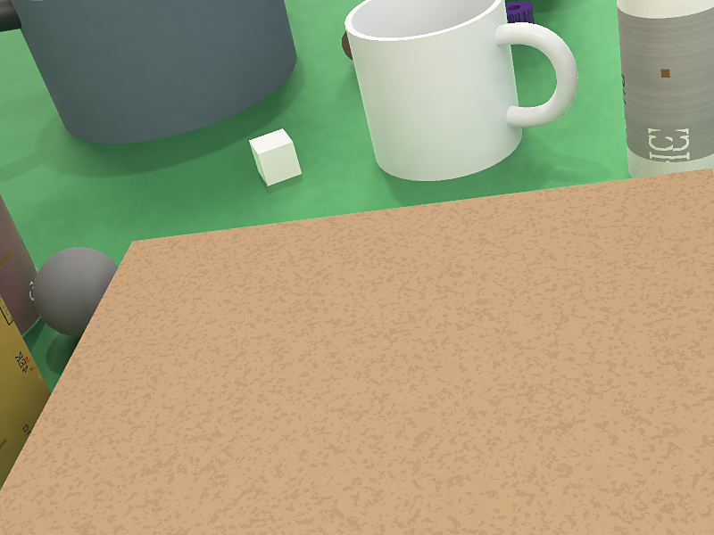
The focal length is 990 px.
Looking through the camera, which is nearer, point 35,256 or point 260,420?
point 260,420

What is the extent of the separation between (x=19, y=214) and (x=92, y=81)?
0.092 metres

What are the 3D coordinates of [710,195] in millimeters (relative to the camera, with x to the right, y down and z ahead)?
(128, -26, 357)

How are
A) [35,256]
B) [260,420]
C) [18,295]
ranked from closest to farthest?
1. [260,420]
2. [18,295]
3. [35,256]

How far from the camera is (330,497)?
27.6 cm

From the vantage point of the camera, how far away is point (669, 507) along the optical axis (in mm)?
249

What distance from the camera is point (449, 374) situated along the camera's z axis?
1.010ft

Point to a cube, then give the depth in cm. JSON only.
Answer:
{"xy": [275, 157], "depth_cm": 51.9}

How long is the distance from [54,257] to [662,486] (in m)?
0.280

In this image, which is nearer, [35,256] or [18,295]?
[18,295]

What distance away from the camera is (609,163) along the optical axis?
47.1cm

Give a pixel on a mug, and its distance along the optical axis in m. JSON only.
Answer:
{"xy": [448, 84], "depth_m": 0.462}

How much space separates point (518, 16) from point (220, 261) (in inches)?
12.00

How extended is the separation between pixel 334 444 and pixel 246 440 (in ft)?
0.094

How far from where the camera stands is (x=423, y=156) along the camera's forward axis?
486 mm

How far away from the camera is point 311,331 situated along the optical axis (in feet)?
1.121

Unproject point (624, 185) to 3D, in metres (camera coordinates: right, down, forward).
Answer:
(0.102, -0.031, 0.375)

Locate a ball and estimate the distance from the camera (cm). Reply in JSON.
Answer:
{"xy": [71, 288], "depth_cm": 41.9}

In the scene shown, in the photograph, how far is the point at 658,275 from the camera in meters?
0.326

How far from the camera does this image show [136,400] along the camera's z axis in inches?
13.03
